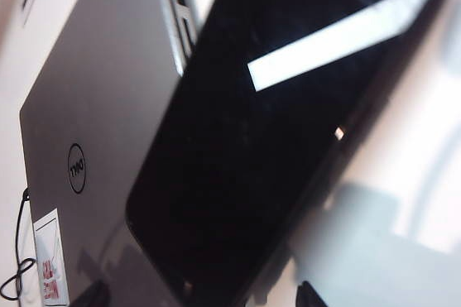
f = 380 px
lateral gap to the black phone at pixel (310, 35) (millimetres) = right by 31
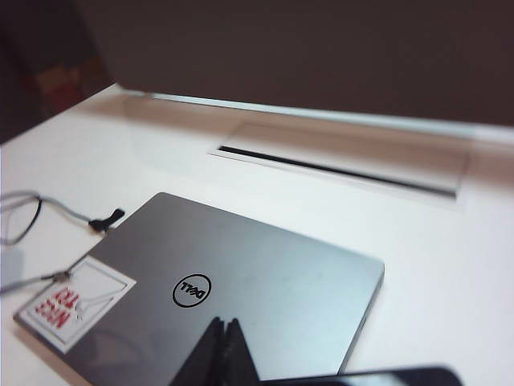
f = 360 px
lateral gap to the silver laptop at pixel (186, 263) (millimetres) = left by 79
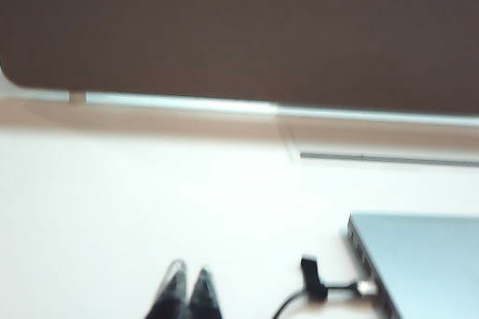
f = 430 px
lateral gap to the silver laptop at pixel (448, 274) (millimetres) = right by 179
